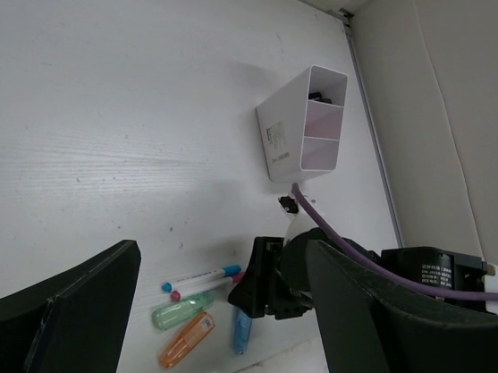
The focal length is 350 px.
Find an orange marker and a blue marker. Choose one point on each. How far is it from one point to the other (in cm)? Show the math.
Orange marker: at (201, 325), depth: about 45.0 cm
Blue marker: at (199, 279), depth: about 46.8 cm
Offset in the image plane: about 5.6 cm
Depth offset = 46.8 - 45.0 = 1.8 cm
Straight-line distance = sqrt(offset in the image plane^2 + depth offset^2) = sqrt(5.6^2 + 1.8^2) = 5.9 cm
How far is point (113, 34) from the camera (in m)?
0.480
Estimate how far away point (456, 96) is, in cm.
74.8
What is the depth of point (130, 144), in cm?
46.0
